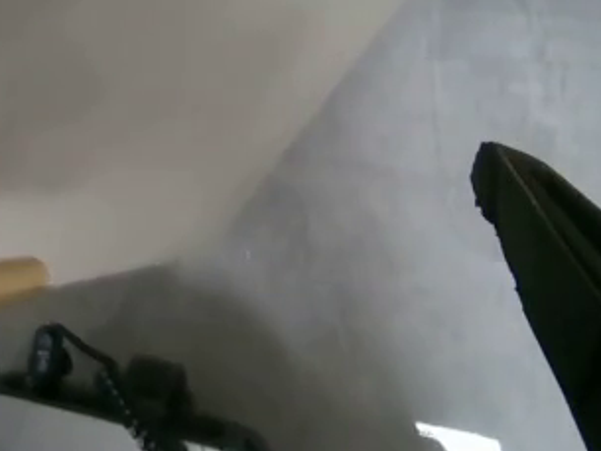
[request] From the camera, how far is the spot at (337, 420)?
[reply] 0.727 m
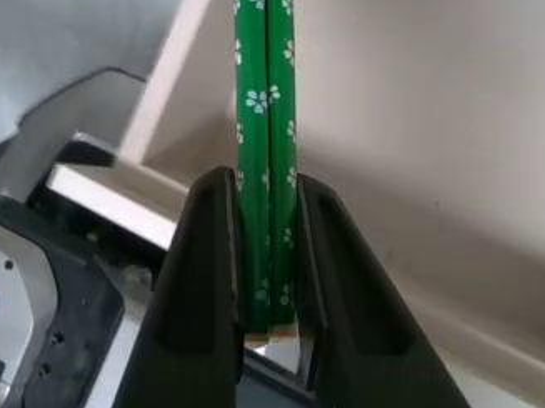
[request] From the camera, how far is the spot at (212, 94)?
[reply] 0.422 m
